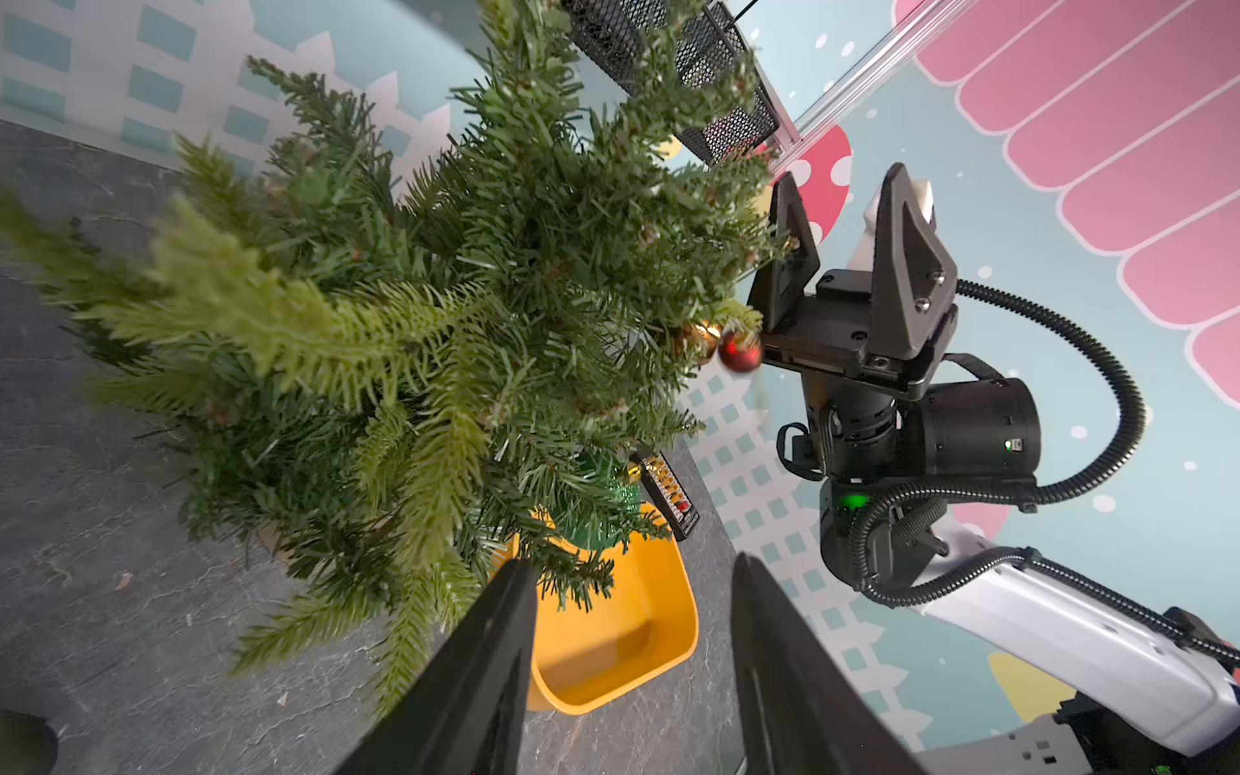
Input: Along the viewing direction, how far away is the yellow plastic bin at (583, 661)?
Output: The depth is 44 cm.
